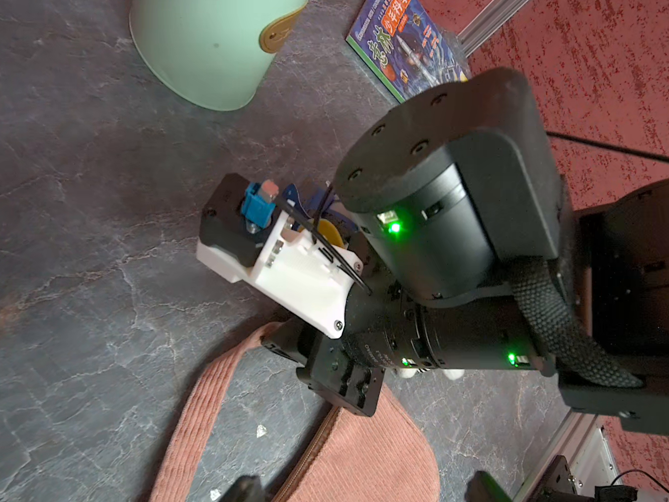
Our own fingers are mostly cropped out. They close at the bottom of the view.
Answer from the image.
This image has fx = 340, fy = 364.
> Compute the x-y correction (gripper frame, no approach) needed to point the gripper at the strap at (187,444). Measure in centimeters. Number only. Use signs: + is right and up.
[-11.2, -8.8]
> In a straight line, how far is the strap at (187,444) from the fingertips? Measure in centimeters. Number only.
16.9
